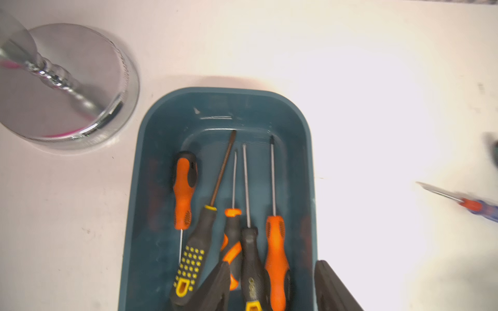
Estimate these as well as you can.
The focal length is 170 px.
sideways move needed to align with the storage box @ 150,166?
11.1 centimeters left
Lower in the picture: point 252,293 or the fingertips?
point 252,293
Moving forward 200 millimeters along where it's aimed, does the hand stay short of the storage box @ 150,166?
no
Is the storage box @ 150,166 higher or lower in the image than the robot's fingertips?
higher
